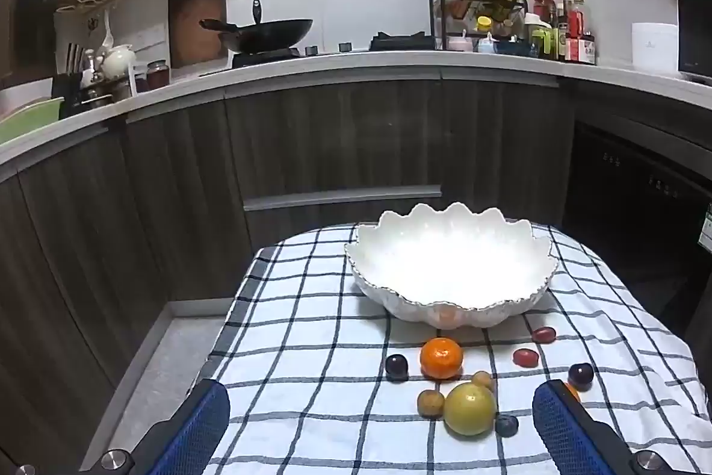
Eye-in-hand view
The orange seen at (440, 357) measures 4.3 centimetres across.
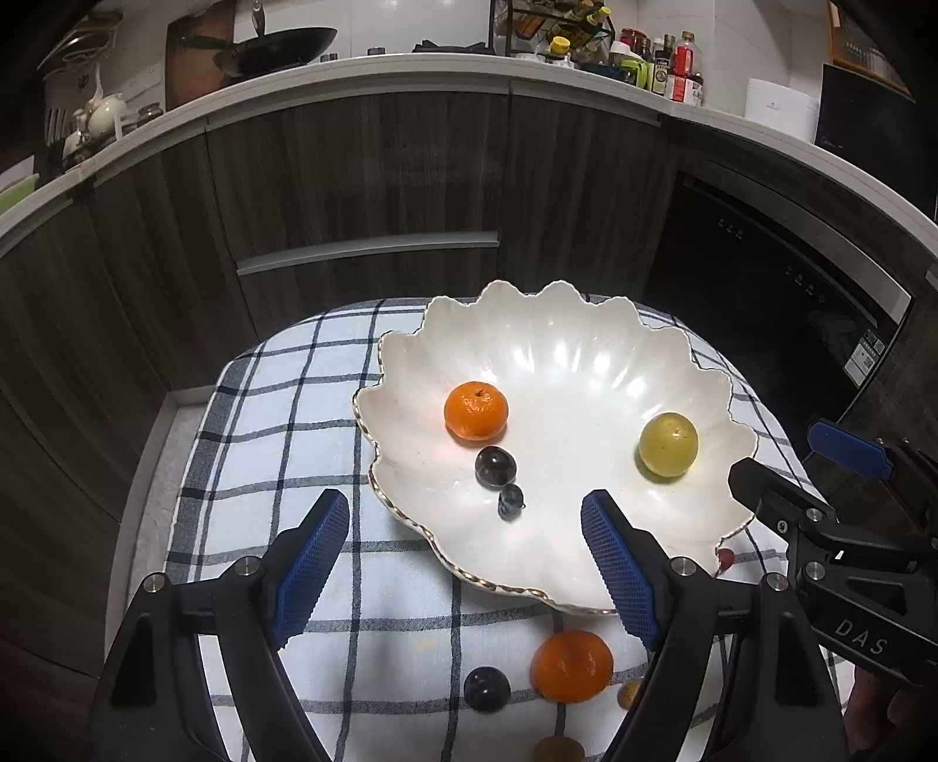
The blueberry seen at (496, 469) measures 2.8 centimetres across.
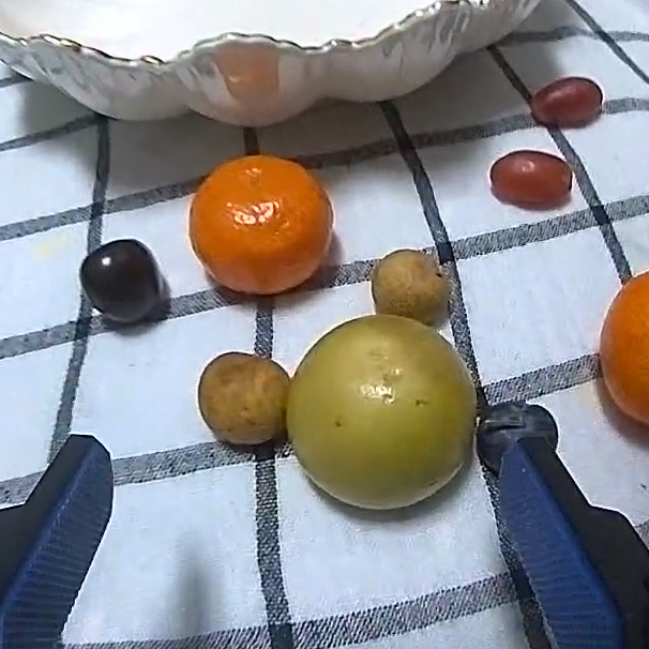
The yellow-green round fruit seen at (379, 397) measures 4.4 centimetres across.
